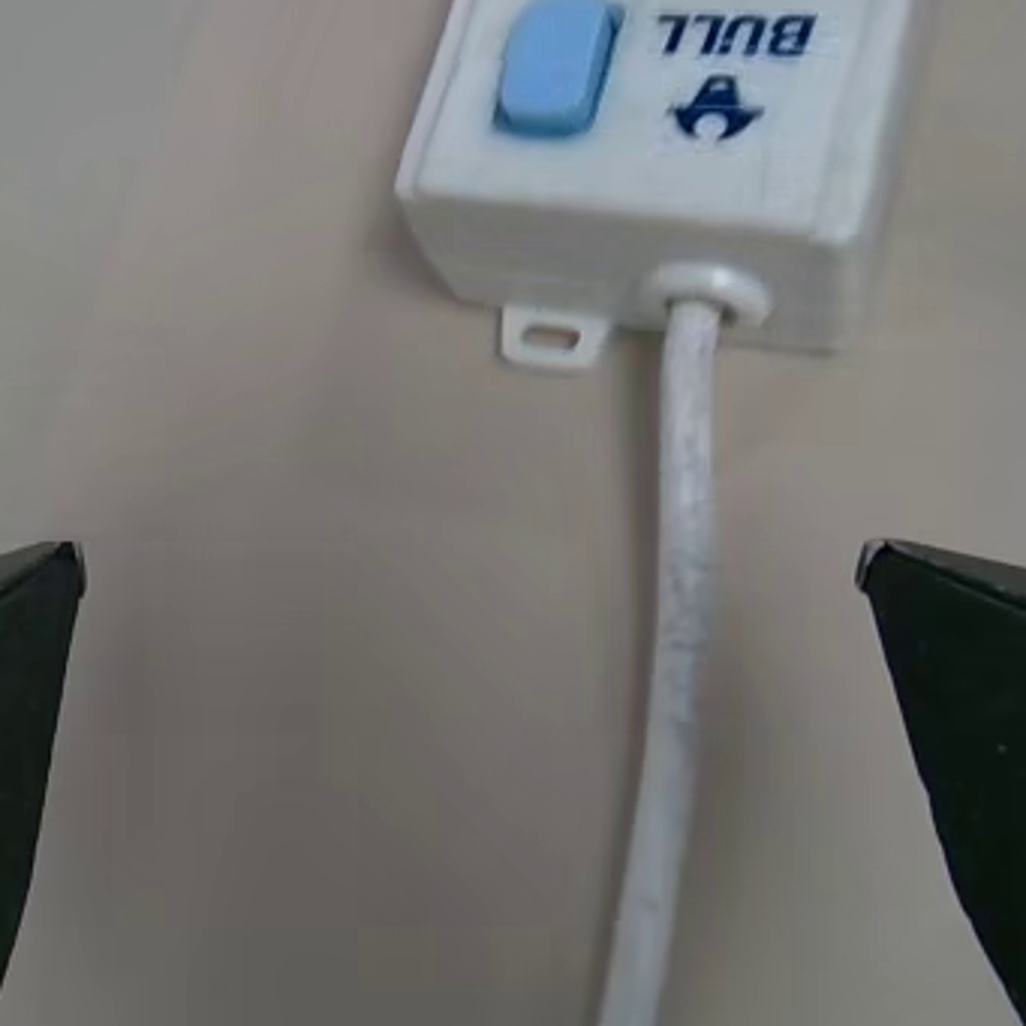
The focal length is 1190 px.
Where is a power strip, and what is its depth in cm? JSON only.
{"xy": [654, 124], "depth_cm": 14.3}
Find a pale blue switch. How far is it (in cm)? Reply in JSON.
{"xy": [561, 40], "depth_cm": 14.8}
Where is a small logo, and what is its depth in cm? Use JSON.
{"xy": [714, 100], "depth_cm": 14.1}
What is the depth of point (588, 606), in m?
0.164
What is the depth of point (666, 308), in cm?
15.6
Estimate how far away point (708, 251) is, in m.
0.143
